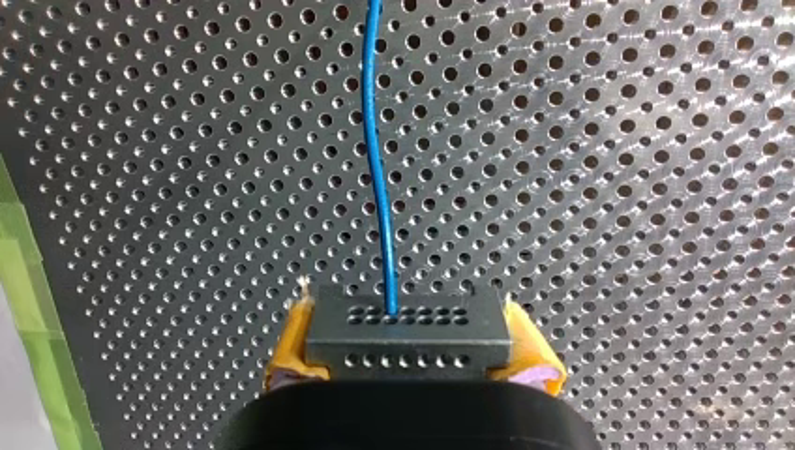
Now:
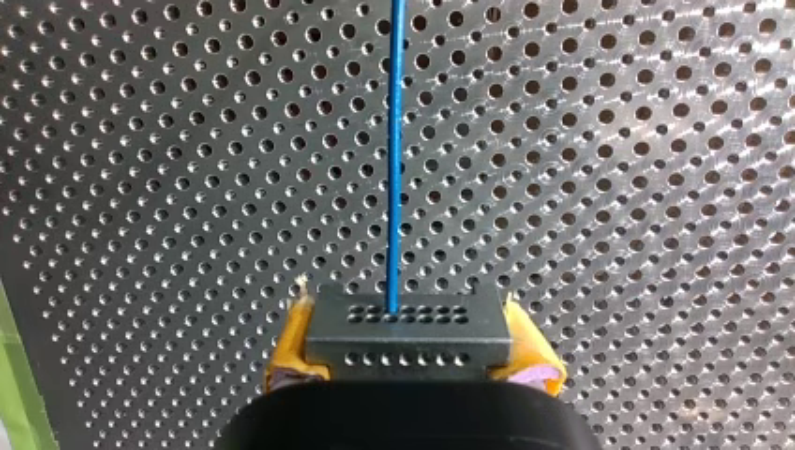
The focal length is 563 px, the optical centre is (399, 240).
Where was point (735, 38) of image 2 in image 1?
[754, 51]
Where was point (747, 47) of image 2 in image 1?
[764, 60]
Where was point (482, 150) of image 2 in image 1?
[507, 158]
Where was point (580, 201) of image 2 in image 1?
[601, 207]
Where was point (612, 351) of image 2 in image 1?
[631, 350]
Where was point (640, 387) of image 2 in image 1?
[658, 385]
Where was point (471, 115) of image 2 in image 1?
[495, 125]
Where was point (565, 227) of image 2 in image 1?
[586, 231]
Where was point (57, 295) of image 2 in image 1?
[99, 294]
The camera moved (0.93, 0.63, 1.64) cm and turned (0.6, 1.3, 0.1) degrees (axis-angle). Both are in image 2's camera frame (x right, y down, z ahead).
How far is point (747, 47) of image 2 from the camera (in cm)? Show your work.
In image 1: (764, 60)
Lens distortion: small
With the camera's turn undone = (764, 60) rotated by (-0.6, -1.3, -0.1) degrees = (745, 68)
Parallax in y = 68 - 47 = 21 px
Pixels from centre = 68 - 240 = -172 px
Depth = (focal length * move down - pixels from centre * move ahead) / parallax = (563 * 0.63 - (-172) * 1.64) / 21 = (354.69 - (-282.08)) / 21 = 636.77 / 21 = 30.3 cm
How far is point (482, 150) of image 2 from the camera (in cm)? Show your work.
In image 1: (507, 158)
Lens distortion: small
With the camera's turn undone = (507, 158) rotated by (-0.6, -1.3, -0.1) degrees = (494, 164)
Parallax in y = 164 - 150 = 14 px
Pixels from centre = 164 - 240 = -76 px
Depth = (focal length * move down - pixels from centre * move ahead) / parallax = (563 * 0.63 - (-76) * 1.64) / 14 = (354.69 - (-124.64)) / 14 = 479.33 / 14 = 34.2 cm
